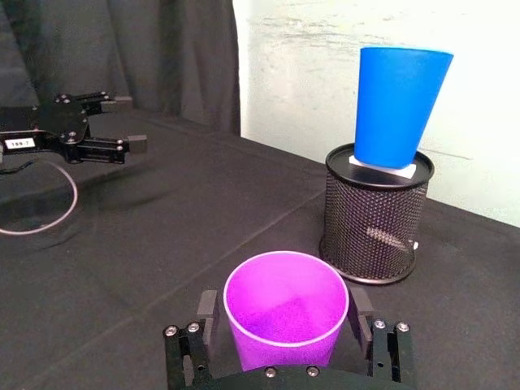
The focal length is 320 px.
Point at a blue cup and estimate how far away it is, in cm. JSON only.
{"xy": [401, 79], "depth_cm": 20.9}
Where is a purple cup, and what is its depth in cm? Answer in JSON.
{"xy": [286, 298], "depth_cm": 17.0}
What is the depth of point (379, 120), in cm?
22.8
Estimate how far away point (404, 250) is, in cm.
26.6
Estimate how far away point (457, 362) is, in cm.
21.4
